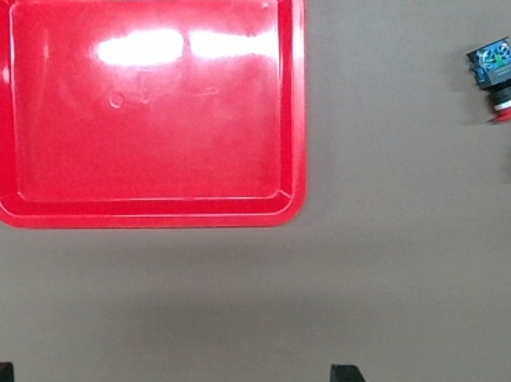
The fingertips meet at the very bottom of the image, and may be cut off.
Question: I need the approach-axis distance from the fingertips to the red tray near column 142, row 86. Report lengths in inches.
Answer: 16.4 inches from the fingertips.

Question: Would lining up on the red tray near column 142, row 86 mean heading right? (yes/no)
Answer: no

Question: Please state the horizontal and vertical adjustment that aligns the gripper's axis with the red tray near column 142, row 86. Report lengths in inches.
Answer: Move the gripper 2.3 inches left and 4.7 inches up.

